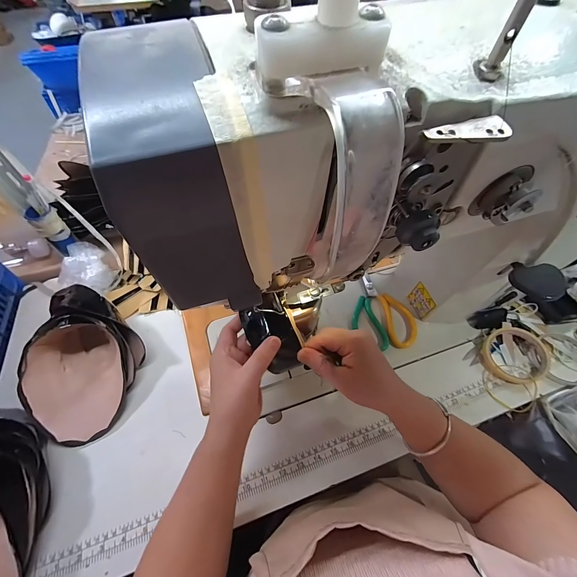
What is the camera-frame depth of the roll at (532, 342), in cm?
47.0
